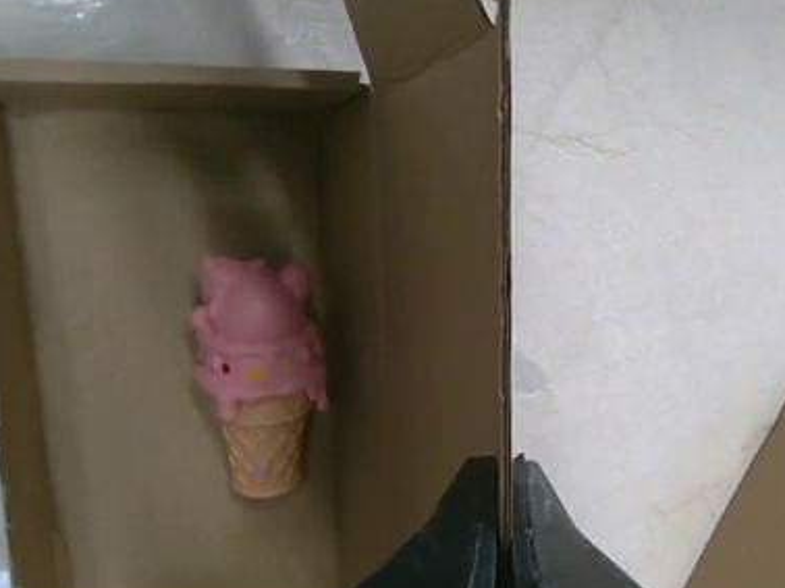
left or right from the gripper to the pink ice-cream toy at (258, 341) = left
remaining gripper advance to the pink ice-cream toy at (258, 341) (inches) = 2.9
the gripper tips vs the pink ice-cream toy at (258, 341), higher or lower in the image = lower
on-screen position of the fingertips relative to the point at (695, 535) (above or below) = above
